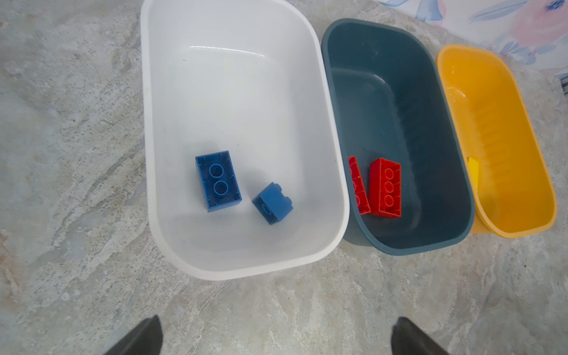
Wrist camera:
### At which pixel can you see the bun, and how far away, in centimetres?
Not found.

### Give a pixel on the yellow tub, and its distance along the optical axis in centimetres.
x=496, y=139, 39.2 cm

### Give the pixel coordinates of the white tub.
x=235, y=94

### Find a dark teal tub. Give the pixel, then the depth in centimetres.
x=422, y=121, 32.8 cm

